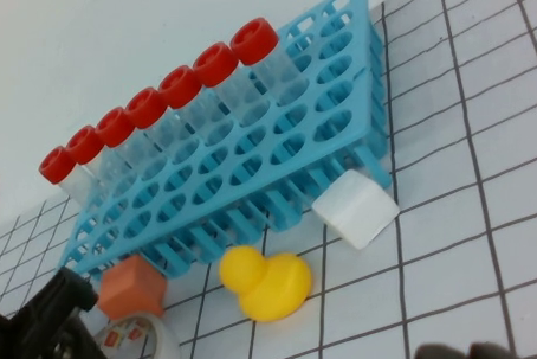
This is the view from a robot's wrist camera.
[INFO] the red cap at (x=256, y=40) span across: 27 mm.
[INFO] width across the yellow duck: 49 mm.
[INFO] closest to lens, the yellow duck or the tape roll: The yellow duck.
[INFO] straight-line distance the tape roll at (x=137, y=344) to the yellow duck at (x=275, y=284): 116 mm.
